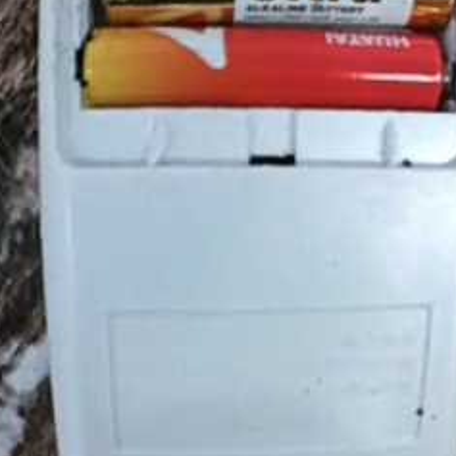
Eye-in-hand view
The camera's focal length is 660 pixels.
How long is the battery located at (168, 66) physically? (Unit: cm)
4.3 centimetres
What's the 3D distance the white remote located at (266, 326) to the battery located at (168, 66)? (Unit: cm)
3.1 centimetres
